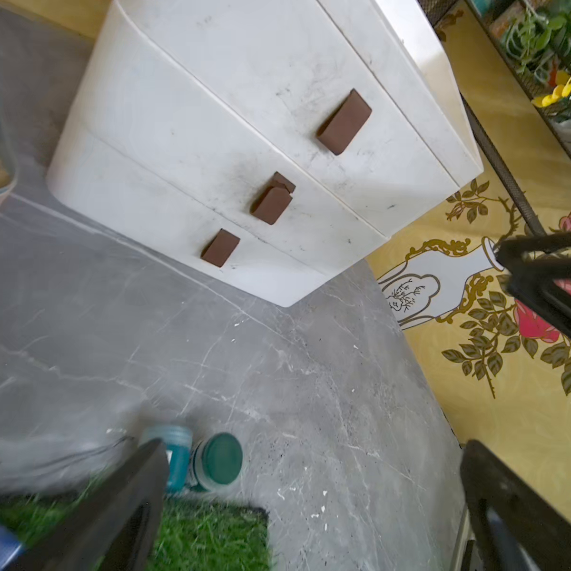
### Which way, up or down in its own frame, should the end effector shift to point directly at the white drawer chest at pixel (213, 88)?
up

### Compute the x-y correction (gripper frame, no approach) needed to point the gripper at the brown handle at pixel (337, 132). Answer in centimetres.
1.9 centimetres to the right, 7.2 centimetres up

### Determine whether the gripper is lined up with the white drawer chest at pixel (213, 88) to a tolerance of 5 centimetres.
no

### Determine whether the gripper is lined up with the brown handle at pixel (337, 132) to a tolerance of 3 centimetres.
no

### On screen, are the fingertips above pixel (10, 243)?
no

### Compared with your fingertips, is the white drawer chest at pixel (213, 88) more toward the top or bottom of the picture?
top

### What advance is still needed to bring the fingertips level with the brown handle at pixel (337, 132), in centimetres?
17.7 centimetres

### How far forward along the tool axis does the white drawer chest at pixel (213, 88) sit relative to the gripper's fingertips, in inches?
6.7 inches

